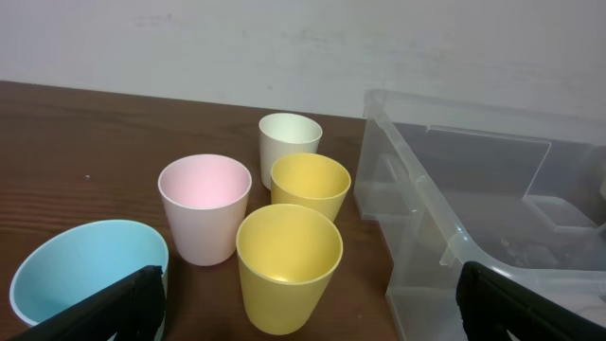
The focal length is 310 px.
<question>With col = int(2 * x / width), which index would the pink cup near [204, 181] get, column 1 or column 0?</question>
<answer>column 0</answer>
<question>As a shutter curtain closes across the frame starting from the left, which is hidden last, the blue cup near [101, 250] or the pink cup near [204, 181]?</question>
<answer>the pink cup</answer>
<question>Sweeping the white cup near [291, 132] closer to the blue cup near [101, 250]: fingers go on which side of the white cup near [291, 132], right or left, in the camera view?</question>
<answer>right</answer>
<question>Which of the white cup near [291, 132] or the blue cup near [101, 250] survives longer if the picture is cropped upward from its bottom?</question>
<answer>the white cup</answer>
